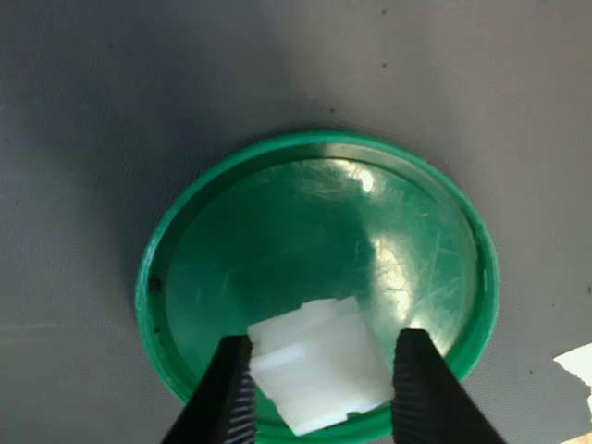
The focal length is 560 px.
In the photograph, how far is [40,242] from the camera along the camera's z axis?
12.4cm

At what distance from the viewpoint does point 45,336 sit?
5.22 inches

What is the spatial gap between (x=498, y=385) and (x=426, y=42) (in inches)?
3.96

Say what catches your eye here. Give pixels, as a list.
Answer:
- green lid [416,240]
- white terminal [318,371]

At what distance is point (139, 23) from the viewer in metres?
0.11

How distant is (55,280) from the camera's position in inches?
5.03

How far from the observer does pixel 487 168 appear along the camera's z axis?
0.14 meters

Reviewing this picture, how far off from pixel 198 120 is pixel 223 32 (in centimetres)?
1.9

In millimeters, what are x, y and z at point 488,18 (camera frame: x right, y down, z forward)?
(40, -43, 119)

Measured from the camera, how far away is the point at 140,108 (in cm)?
12.0

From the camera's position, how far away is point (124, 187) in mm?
126

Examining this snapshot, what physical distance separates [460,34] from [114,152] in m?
0.08

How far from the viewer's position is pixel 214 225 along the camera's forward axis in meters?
0.13

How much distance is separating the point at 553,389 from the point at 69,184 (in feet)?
0.47

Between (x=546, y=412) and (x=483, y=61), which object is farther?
(x=546, y=412)

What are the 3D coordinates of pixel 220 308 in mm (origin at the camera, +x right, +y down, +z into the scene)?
(-19, 21, 139)

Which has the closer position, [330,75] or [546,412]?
[330,75]
